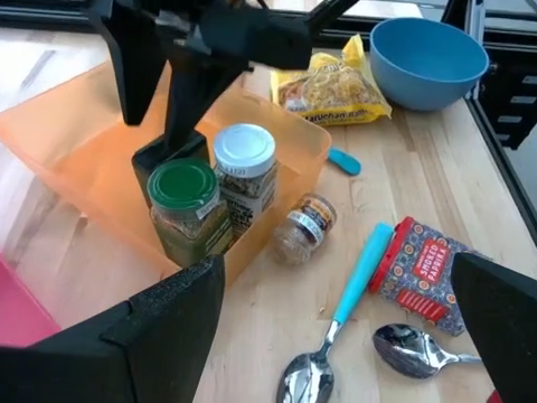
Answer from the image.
Judging by the image, how wide do you think the small jar at (303, 218) is (cm)? Answer: 3.8 cm
I'd like the distance from the camera to the small jar at (303, 218). (Unit: cm) Answer: 31.3 cm
Between the red packet at (426, 263) and the white-lidded jar at (244, 157), how far is it (cm)? Answer: 16.7 cm
Judging from the image, how far is the small jar at (303, 218) from the orange bin at (78, 157) (cm)? Answer: 25.6 cm
how long the small jar at (303, 218) in real life
(Unit: cm) Answer: 6.4 cm
